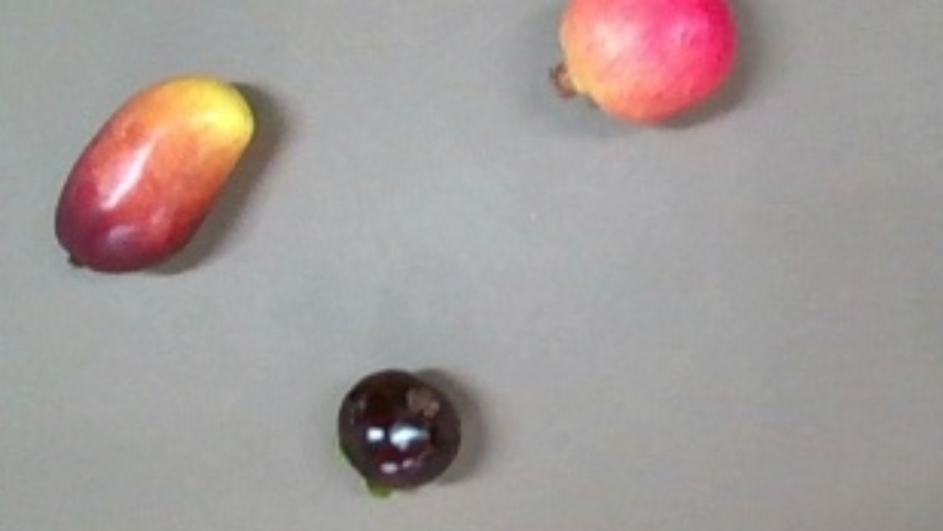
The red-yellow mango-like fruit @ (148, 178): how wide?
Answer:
0.063 m
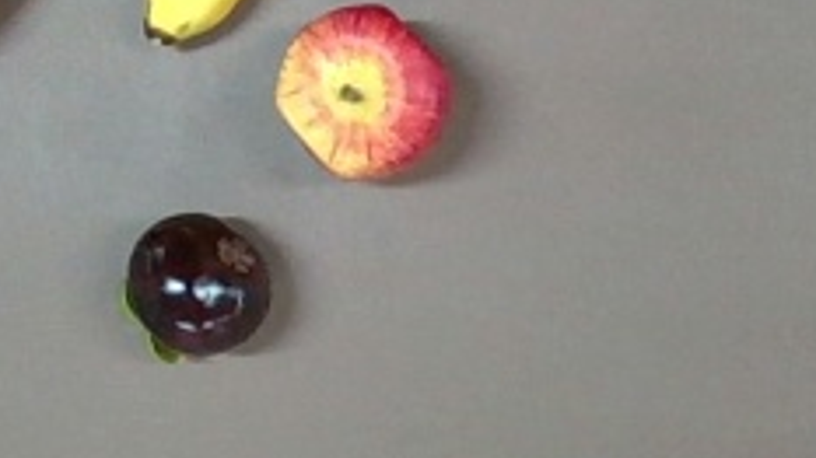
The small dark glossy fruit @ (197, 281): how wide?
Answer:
0.060 m
